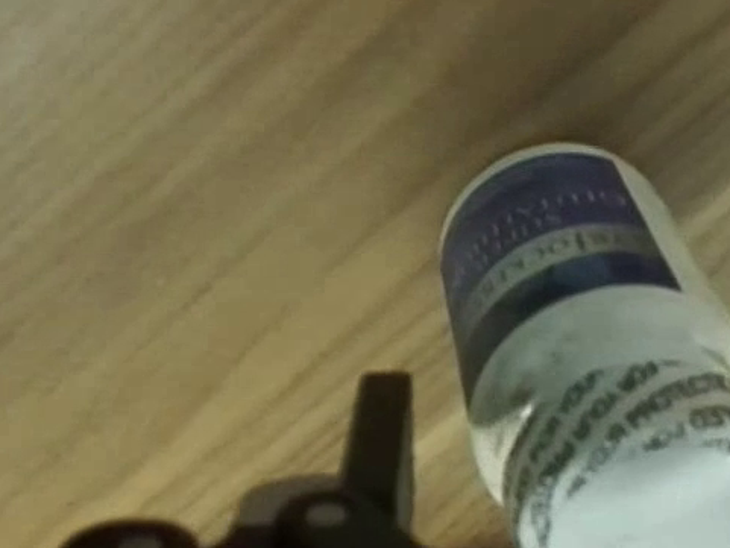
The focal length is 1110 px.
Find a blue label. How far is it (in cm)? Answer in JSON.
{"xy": [550, 240], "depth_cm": 18.2}
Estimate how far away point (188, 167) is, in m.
0.209
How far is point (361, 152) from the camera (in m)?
0.211
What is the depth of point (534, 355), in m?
0.162
